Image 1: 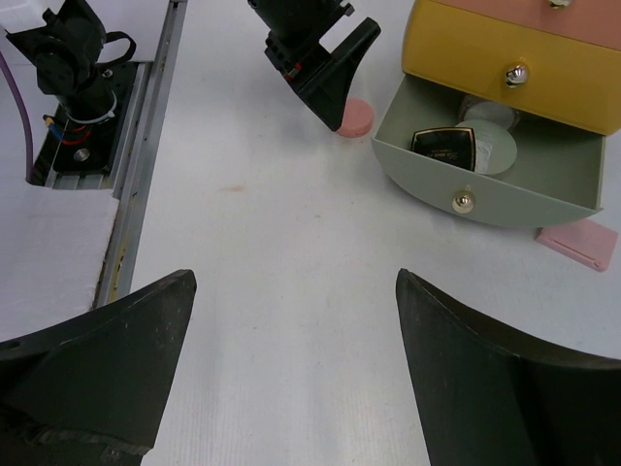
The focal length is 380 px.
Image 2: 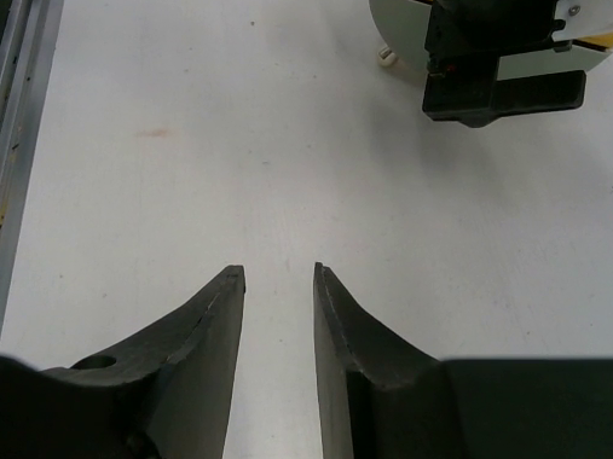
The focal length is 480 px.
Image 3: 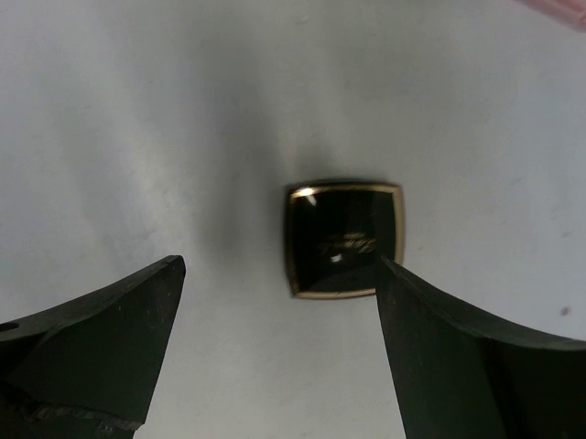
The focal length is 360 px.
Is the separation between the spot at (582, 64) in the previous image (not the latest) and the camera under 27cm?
No
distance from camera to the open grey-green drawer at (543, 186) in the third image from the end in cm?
38.8
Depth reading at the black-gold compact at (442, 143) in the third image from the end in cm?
40.5
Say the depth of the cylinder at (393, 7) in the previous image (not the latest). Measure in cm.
42.8
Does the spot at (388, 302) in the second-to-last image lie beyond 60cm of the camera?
No
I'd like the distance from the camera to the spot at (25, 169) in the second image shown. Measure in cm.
40.3
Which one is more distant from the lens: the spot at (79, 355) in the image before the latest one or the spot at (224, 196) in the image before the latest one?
spot at (224, 196) in the image before the latest one
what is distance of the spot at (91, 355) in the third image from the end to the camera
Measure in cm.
8.1
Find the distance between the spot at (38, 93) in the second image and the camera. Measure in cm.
44.8
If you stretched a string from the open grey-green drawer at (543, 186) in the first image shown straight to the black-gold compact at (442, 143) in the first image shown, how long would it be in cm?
11.2
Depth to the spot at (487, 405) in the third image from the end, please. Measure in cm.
7.6
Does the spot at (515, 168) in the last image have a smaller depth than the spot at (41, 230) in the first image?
Yes
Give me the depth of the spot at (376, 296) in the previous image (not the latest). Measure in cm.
37.2
